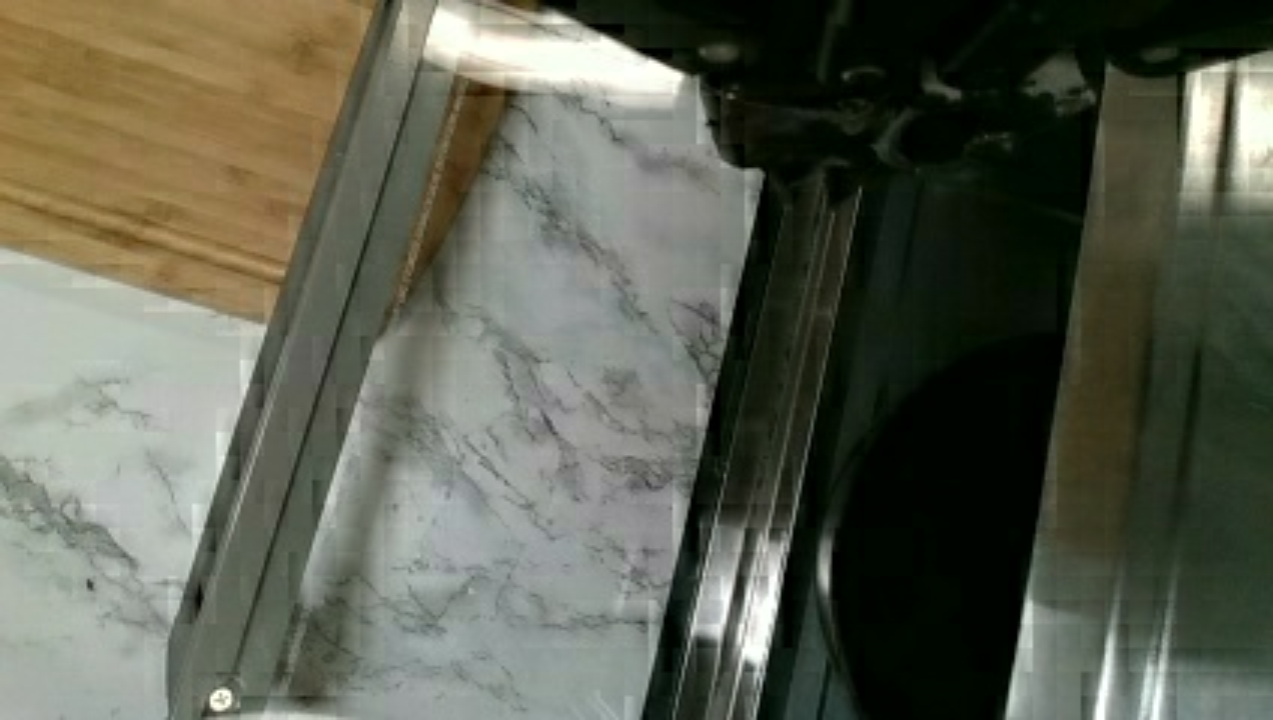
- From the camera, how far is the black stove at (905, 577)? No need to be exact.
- 281 millimeters
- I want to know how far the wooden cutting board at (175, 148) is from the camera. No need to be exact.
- 354 millimeters
